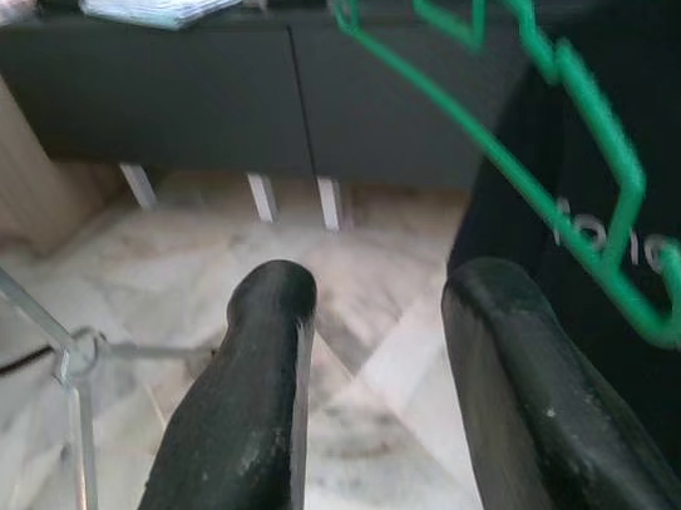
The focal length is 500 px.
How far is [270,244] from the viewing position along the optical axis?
1242 millimetres

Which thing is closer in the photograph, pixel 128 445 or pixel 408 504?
pixel 408 504

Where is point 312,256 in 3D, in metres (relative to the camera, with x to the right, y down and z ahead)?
(-0.065, 0.003, 1.186)

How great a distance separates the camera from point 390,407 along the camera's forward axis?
0.872 m

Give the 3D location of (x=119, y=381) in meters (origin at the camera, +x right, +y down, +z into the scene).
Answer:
(-0.440, 0.252, 0.995)

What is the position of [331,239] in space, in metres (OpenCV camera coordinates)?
(-0.022, -0.036, 1.218)

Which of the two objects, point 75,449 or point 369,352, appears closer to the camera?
point 75,449

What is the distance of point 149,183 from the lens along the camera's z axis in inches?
56.08

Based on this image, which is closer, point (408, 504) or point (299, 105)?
point (408, 504)

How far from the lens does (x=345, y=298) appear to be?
107.1cm

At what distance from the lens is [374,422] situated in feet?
2.803

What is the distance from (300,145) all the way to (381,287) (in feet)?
1.114

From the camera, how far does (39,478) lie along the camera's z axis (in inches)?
34.07

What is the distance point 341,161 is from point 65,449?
0.746 meters

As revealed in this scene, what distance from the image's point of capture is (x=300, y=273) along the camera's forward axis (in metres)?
0.114

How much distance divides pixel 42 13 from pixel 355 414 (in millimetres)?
1064

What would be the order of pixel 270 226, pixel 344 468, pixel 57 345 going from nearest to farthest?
pixel 57 345 < pixel 344 468 < pixel 270 226

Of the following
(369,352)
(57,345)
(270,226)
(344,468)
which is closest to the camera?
(57,345)

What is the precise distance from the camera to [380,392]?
2.935 feet

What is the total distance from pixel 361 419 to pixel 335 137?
1.738 ft

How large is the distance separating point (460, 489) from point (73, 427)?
566 mm

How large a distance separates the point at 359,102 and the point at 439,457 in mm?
627

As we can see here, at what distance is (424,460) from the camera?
0.795 meters
